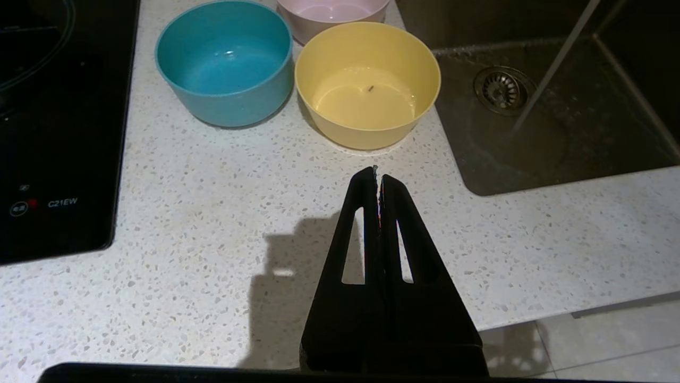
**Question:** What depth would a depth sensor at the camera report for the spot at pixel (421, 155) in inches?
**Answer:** 12.4 inches

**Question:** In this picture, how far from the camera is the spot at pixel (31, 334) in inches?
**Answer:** 9.5 inches

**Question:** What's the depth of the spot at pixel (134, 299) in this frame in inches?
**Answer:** 10.0 inches

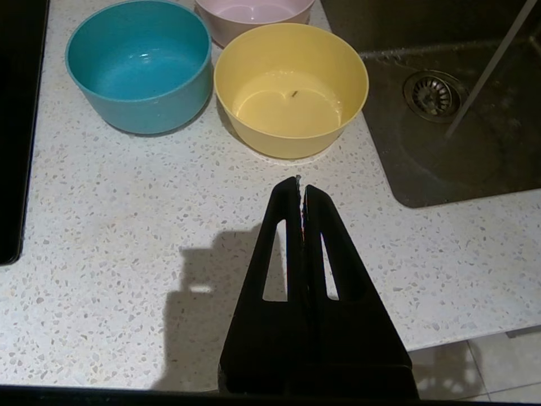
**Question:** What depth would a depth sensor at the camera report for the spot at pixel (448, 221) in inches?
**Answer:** 11.6 inches

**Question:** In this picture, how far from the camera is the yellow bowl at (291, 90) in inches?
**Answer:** 13.6 inches

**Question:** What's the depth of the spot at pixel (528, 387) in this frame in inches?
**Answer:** 37.2 inches

